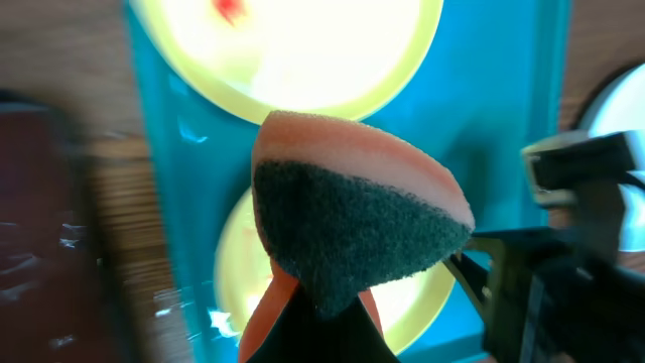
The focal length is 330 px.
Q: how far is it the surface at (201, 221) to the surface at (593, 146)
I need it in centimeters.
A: 23.4 cm
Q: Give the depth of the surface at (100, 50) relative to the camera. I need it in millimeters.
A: 193 mm
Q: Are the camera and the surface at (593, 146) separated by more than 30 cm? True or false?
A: False
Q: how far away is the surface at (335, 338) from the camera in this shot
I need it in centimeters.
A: 6.4 cm
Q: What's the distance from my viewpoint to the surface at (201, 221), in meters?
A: 0.225 m
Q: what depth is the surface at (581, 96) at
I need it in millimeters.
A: 290 mm
